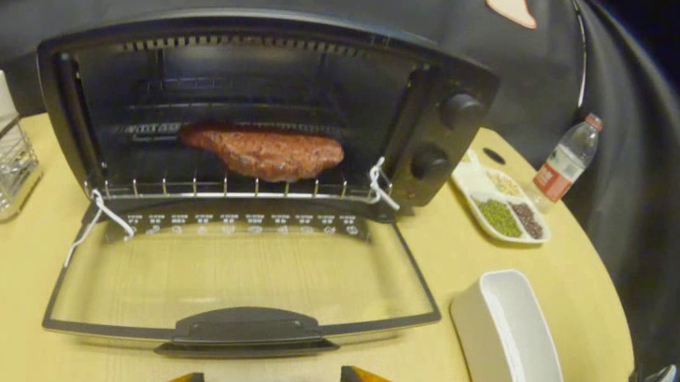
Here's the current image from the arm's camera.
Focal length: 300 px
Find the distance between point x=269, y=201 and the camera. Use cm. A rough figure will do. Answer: 25 centimeters
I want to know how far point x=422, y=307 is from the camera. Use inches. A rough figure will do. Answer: 9 inches
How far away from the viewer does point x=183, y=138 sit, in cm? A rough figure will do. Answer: 22 centimeters
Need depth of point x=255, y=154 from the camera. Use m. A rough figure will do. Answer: 0.22 meters
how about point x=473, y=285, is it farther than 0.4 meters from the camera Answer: no
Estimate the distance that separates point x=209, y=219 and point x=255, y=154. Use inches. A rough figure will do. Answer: 3 inches
